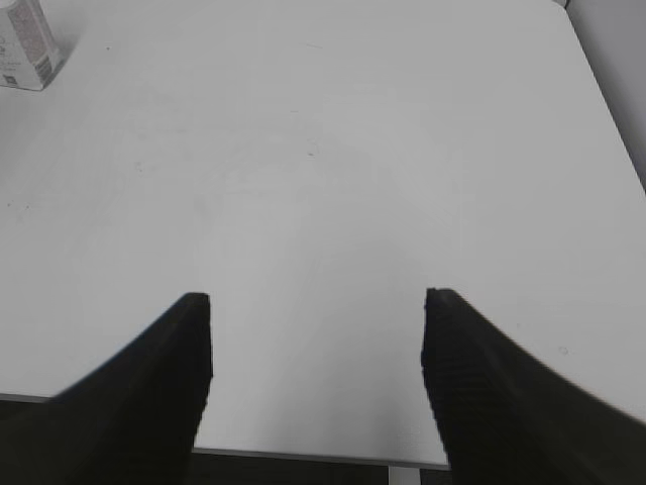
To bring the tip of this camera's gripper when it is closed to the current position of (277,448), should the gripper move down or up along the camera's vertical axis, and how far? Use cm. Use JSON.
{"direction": "down", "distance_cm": 11.6}

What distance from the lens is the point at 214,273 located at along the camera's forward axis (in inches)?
15.26

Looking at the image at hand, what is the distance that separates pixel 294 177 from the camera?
0.454 meters

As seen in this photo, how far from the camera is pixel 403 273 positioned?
15.68 inches

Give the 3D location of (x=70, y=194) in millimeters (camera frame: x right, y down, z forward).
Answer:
(-218, -25, 426)

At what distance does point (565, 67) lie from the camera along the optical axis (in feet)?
1.903

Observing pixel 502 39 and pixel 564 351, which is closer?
pixel 564 351

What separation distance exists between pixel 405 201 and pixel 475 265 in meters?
0.083

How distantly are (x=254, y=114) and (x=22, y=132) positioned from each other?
215 millimetres

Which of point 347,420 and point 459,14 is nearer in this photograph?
point 347,420

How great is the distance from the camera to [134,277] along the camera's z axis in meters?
0.381

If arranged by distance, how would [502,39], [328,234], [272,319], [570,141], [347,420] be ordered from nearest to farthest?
[347,420] < [272,319] < [328,234] < [570,141] < [502,39]

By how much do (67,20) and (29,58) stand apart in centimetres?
12.9

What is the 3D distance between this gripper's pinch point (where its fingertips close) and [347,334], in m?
0.249

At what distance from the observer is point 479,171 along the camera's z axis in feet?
1.548

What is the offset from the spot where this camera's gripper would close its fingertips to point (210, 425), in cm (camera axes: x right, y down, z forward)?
(-7.3, 10.4, 19.8)

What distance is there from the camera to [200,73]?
534 mm

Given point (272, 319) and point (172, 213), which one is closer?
point (272, 319)

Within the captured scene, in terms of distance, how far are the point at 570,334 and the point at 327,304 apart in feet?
0.604

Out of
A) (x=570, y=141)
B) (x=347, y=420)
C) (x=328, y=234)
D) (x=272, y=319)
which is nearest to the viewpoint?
(x=347, y=420)

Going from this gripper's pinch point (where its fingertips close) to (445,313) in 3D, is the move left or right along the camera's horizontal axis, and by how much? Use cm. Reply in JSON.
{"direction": "right", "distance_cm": 2.6}

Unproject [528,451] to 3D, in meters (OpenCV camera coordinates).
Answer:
(0.028, 0.031, 0.068)

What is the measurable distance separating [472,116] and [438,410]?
453 millimetres

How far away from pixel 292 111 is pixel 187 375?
0.433 metres

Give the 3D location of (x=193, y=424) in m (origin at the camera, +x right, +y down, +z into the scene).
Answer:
(-0.028, 0.042, 0.105)

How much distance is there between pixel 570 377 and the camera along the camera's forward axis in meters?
0.355

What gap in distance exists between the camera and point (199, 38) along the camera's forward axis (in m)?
0.569
